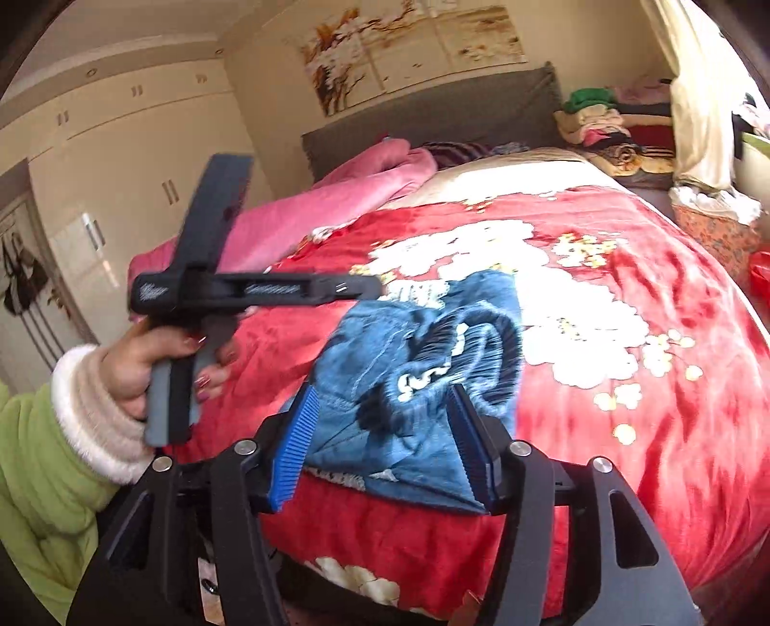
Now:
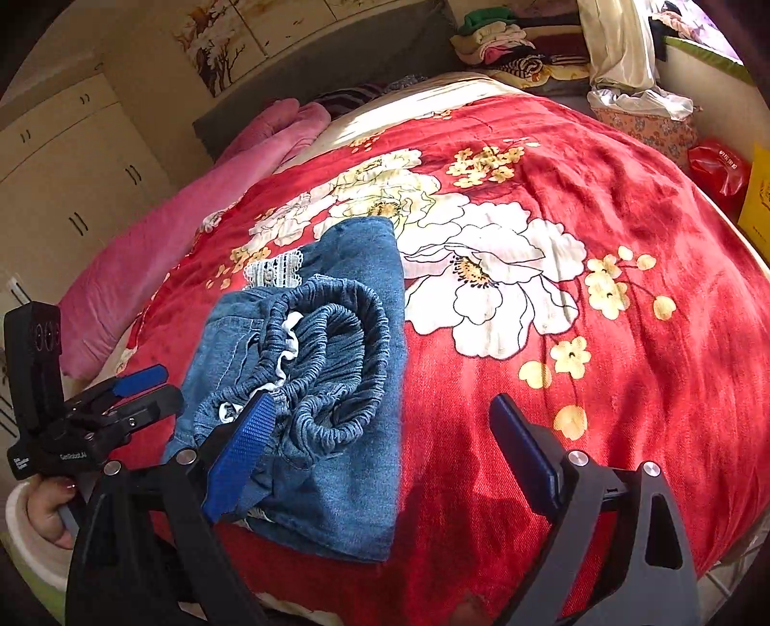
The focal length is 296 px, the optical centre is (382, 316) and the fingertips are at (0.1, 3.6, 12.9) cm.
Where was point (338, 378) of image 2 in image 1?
[479, 378]
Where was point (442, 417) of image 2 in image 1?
[545, 418]
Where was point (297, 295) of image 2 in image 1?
[470, 312]
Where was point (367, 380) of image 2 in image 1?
[505, 381]
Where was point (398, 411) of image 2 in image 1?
[517, 408]
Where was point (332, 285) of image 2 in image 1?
[493, 312]
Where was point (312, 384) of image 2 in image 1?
[465, 377]
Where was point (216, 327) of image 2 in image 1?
[362, 322]
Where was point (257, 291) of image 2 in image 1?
[402, 303]
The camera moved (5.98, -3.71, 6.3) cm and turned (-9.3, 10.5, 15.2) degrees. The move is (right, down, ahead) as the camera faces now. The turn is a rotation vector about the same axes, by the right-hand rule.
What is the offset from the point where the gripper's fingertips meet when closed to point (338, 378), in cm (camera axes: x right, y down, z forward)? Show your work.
Same point in image 1: (479, 378)
Lens distortion: too large to triangulate
Depth ≈ 14.2 cm
Right of the camera = (x - centre x) · depth / focal length = (338 - 382) · 14.2 / 296 = -2.1 cm
Down from the camera = (y - centre y) · depth / focal length = (378 - 316) · 14.2 / 296 = 3.0 cm
From the fingertips = (right, down, depth) - fingertips = (-2.1, 3.0, 14.2) - (0.1, 3.6, 12.9) = (-2.2, -0.6, 1.3) cm
Would closing now pinch that exact spot? maybe
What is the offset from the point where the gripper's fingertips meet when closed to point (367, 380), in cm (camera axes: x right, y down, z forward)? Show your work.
Same point in image 1: (505, 381)
Lens distortion: too large to triangulate
Depth ≈ 13.9 cm
Right of the camera = (x - centre x) · depth / focal length = (367 - 382) · 13.9 / 296 = -0.7 cm
Down from the camera = (y - centre y) · depth / focal length = (380 - 316) · 13.9 / 296 = 3.0 cm
From the fingertips = (right, down, depth) - fingertips = (-0.7, 3.0, 13.9) - (0.1, 3.6, 12.9) = (-0.8, -0.6, 1.0) cm
Would closing now pinch that exact spot? maybe
